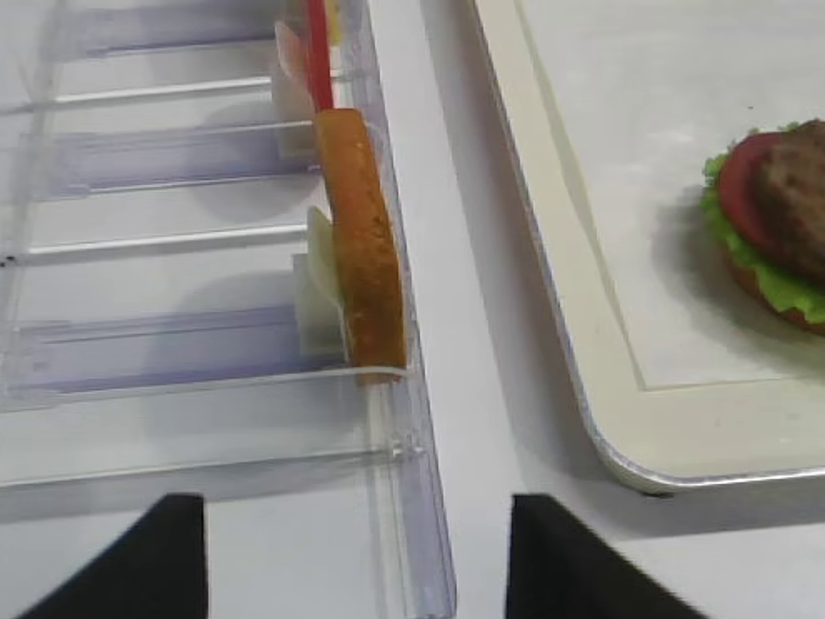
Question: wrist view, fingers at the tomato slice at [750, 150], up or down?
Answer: up

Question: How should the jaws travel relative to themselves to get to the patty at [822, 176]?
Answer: right by 0.200 m; up by 0.016 m; forward by 0.250 m

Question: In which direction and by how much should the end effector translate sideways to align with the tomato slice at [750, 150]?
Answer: right by 0.181 m

